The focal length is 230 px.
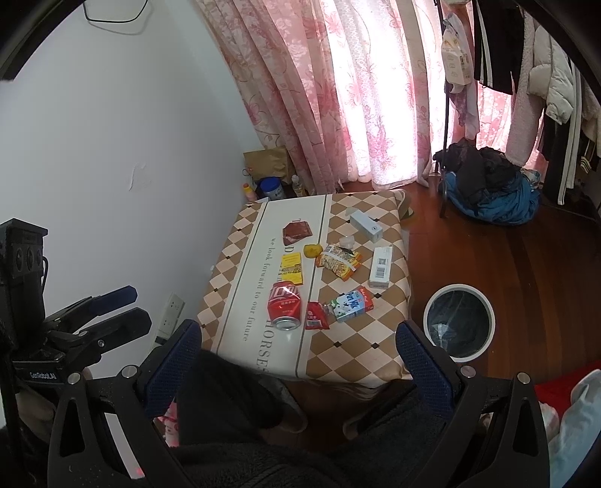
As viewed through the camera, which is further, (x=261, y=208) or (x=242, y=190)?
(x=242, y=190)

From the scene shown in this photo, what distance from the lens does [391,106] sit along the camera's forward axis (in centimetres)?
84.9

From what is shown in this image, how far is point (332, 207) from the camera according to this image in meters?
0.698

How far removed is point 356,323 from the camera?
0.468 m

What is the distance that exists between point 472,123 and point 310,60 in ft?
2.616

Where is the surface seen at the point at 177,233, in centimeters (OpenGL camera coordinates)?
(-52.0, 9.5, -91.4)

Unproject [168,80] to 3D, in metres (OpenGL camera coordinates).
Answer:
(-0.591, 0.800, -0.717)

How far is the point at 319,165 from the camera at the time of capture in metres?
1.117

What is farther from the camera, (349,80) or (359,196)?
(349,80)

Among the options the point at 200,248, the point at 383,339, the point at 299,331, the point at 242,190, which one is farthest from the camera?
the point at 242,190

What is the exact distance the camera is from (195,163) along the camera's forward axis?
97.7cm

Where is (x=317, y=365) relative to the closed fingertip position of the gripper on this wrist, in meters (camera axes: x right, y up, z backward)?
(0.039, -0.186, -0.309)

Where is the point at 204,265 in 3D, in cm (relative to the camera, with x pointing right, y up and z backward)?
(-45.2, -4.8, -106.8)

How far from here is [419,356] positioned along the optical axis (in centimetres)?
8.2

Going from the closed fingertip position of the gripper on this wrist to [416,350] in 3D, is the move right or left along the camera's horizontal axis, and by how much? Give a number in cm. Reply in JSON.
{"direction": "right", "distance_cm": 5.0}

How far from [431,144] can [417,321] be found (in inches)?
35.04

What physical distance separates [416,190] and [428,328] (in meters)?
0.907

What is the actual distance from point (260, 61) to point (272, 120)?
40.7cm

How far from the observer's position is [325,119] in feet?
3.176

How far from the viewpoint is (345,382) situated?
16.11 inches

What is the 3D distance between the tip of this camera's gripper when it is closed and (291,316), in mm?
359

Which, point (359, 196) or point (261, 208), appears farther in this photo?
point (261, 208)

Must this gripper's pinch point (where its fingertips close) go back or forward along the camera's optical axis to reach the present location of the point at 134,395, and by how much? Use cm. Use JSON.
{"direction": "back", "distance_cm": 7.7}

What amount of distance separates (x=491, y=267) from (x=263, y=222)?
100.6 centimetres

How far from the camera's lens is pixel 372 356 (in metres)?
0.416

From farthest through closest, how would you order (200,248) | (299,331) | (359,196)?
(200,248)
(359,196)
(299,331)

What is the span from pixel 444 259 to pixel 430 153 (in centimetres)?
56.1
